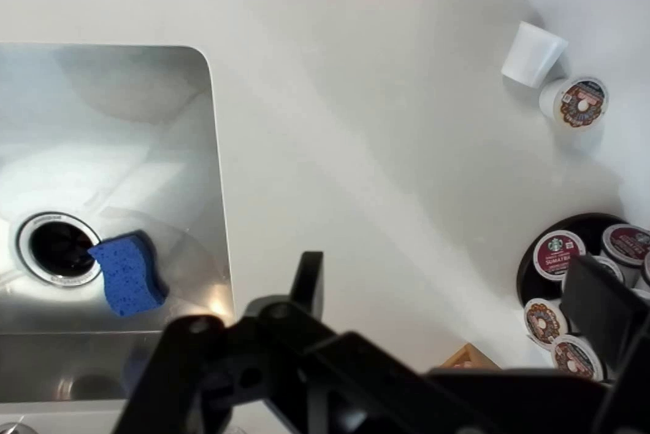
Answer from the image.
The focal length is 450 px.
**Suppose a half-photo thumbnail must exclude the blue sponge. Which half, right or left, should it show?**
right

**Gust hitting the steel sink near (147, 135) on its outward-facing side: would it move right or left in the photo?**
right

